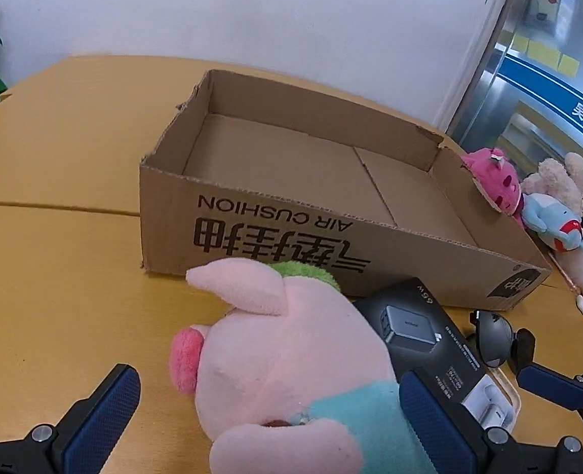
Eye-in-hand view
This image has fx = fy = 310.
Q1. Out of point [467, 141] and the teal shirt at [376, 464], which one is the farther away? Reply in plain English.
A1. Seen from the camera, of point [467, 141] and the teal shirt at [376, 464] the further one is point [467, 141].

Q2. Estimate how far point [511, 256] lies from the teal shirt at [376, 464] in the physical scene. Reply in plain English.
A2. distance from the teal shirt at [376, 464] to point [511, 256] is roughly 392 millimetres

Q3. whats closer to the camera the empty cardboard box at [316, 237] or point [253, 330]
Reply in plain English.
A3. Between point [253, 330] and the empty cardboard box at [316, 237], the nearer to the camera turns out to be point [253, 330].

Q4. Please report the distance between the lens and point [174, 321]. Reply in plain English.
A4. In camera coordinates, point [174, 321] has a depth of 197 millimetres.

Q5. Does point [295, 464] fall at a range of less than 170 millimetres from the camera? Yes or no?
A5. yes

Q6. Is point [403, 191] or is point [279, 303] the farther one from the camera? Reply in plain English.
A6. Comparing how far point [403, 191] and point [279, 303] are from the camera, the farther is point [403, 191].

Q7. Is point [511, 256] less than 800 millimetres from the camera? Yes or no?
A7. yes

Q8. Report the point-to-point distance between the empty cardboard box at [316, 237] and point [403, 191]. Reply in plain English.
A8. The Euclidean distance from the empty cardboard box at [316, 237] to point [403, 191] measures 301 millimetres.

